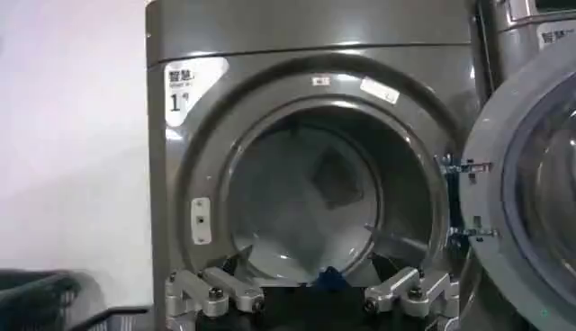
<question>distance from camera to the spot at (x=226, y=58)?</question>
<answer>The depth is 16.8 centimetres.</answer>
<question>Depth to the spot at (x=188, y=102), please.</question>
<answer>16.7 centimetres or so.</answer>
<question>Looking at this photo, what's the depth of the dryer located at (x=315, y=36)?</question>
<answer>It's 17.2 centimetres away.</answer>
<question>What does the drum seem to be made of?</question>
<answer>The drum seems to be made of metal.</answer>
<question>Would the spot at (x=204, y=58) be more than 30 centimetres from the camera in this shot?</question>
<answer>nope</answer>
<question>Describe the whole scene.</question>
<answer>A large grey front-loading laundry machine stands open against a pale wall, with its round door swung out to the right. Metal gripper parts reach in from the bottom edge, and something small and blue is near the drum opening. A dark basket sits at the lower left, and part of another machine shows at the upper right.</answer>
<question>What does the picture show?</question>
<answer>It shows a robot's gripper in front of an open, grey front-loading laundry machine.</answer>
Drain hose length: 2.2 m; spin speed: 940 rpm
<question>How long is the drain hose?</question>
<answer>2.2 m</answer>
